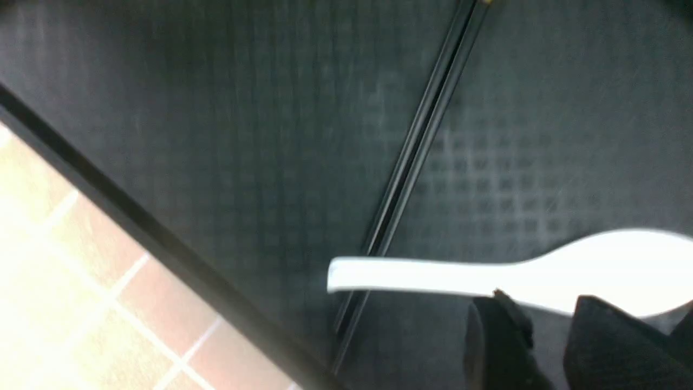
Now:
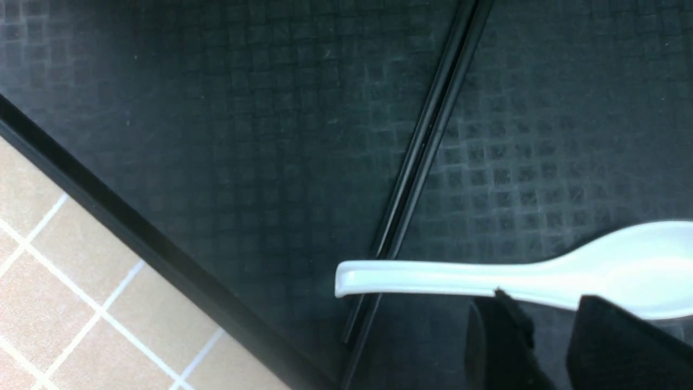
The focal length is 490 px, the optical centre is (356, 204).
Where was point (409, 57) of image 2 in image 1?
[401, 73]
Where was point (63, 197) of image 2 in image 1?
[74, 193]
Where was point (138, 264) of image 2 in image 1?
[144, 256]
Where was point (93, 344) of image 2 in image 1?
[100, 331]
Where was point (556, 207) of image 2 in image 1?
[534, 214]
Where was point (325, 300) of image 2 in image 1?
[318, 294]
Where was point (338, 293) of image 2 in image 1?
[330, 289]
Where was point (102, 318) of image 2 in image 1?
[109, 305]
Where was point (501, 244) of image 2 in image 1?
[481, 248]
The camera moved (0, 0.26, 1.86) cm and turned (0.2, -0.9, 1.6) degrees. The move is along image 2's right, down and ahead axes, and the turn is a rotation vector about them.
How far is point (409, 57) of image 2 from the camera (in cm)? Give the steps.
In image 1: (401, 73)
Lens distortion: small
With the camera's turn undone = (401, 73) rotated by (-0.2, 0.9, -1.6) degrees = (405, 73)
Disparity in y = 73 - 57 = 16 px
Pixels from centre = 73 - 204 = -131 px
Depth = (focal length × move down - pixels from centre × move ahead) / disparity = (490 × 0.26 - (-131) × 1.86) / 16 = (127.4 - (-243.66)) / 16 = 371.06 / 16 = 23.2 cm
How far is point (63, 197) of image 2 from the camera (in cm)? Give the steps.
In image 1: (74, 193)
Lens distortion: small
With the camera's turn undone = (74, 193) rotated by (-0.2, 0.9, -1.6) degrees = (84, 203)
Disparity in x = 84 - 63 = 21 px
Pixels from centre = 84 - 356 = -272 px
Depth = (focal length × move right - pixels from centre × move ahead) / disparity = (490 × 0 - (-272) × 1.86) / 21 = (0 - (-505.92)) / 21 = 505.92 / 21 = 24.1 cm
